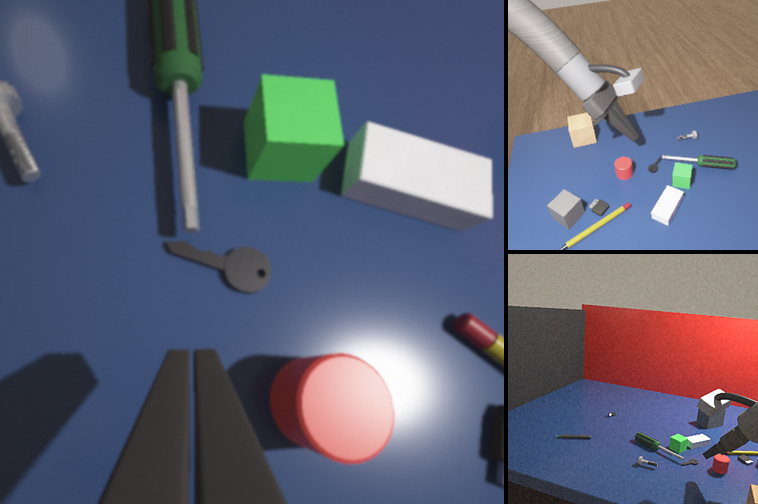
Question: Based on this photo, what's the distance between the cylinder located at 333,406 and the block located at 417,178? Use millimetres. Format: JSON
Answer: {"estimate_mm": 111}

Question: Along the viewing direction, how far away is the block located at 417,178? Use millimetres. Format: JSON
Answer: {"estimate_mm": 188}

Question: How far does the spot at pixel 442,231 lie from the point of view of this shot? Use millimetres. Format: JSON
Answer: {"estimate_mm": 206}

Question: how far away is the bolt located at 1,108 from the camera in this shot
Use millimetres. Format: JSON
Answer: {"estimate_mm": 152}

